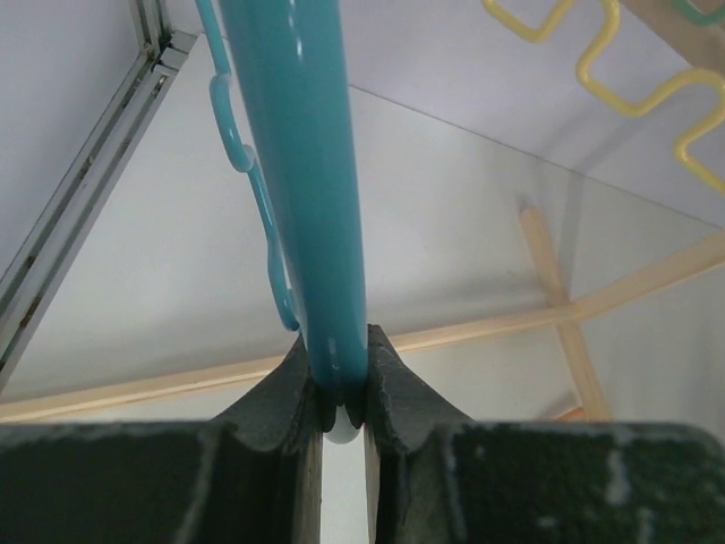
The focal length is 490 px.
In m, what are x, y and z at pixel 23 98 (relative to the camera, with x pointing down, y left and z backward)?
(-0.157, 0.307, -0.428)

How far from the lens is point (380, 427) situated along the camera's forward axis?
0.254 feet

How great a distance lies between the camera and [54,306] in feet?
1.49

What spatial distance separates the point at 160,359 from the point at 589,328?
1.567 feet

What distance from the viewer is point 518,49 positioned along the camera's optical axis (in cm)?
51.6

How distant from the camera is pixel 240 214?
0.53 metres

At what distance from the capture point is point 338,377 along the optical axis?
0.340 feet

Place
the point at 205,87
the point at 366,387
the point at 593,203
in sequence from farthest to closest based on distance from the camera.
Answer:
the point at 593,203, the point at 205,87, the point at 366,387

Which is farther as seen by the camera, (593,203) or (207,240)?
(593,203)

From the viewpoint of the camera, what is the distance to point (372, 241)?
1.813ft

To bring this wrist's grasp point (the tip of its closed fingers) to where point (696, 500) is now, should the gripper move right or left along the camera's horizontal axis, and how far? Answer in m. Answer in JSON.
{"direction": "right", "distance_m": 0.027}

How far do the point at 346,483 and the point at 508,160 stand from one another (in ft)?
1.44

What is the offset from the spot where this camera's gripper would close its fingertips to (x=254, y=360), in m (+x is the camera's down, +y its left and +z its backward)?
(0.069, 0.102, -0.329)

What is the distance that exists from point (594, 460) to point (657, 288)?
1.578ft

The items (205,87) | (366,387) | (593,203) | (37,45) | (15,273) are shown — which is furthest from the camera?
(593,203)

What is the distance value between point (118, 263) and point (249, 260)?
130 mm

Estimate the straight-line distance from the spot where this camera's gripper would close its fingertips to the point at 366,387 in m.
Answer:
0.04

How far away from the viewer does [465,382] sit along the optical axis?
52.0 centimetres

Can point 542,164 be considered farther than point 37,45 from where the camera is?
Yes

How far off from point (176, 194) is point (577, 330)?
1.553 ft

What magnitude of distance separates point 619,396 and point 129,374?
523 mm

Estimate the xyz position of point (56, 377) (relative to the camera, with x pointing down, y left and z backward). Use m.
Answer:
(0.097, 0.280, -0.434)

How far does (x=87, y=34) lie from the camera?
49.0cm

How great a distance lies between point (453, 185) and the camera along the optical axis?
1.984 ft

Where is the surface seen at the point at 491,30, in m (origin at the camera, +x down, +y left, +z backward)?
(-0.250, -0.133, -0.505)

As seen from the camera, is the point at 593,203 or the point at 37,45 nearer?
the point at 37,45

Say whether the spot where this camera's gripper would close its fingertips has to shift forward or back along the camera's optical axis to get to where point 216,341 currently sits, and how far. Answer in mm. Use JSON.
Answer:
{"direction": "forward", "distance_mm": 329}
